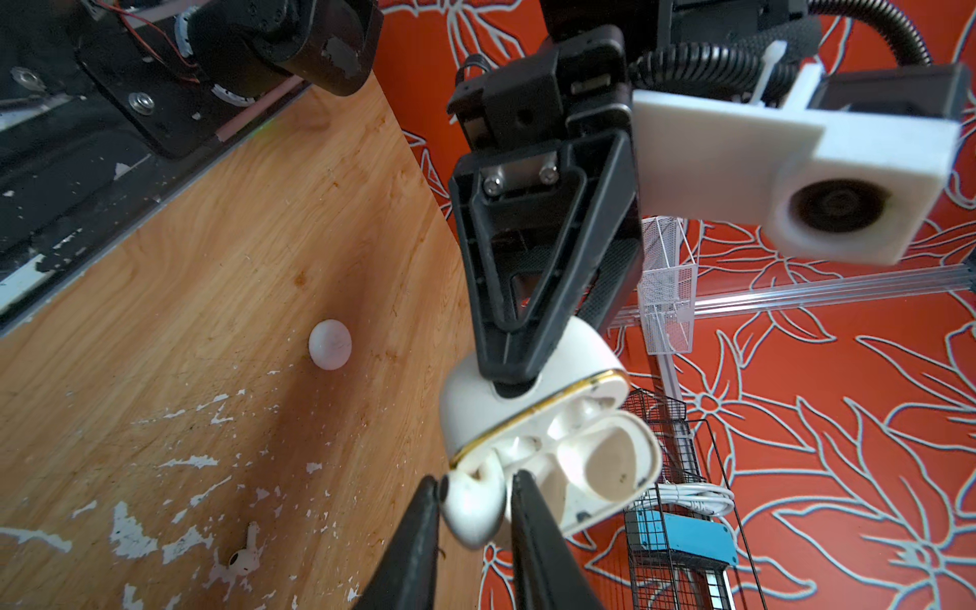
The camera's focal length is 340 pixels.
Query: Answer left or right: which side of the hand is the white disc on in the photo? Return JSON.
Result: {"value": "left"}
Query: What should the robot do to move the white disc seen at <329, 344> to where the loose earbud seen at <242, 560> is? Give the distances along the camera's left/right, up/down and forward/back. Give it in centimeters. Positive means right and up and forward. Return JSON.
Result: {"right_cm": -2.9, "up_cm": -14.5, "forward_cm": -9.0}
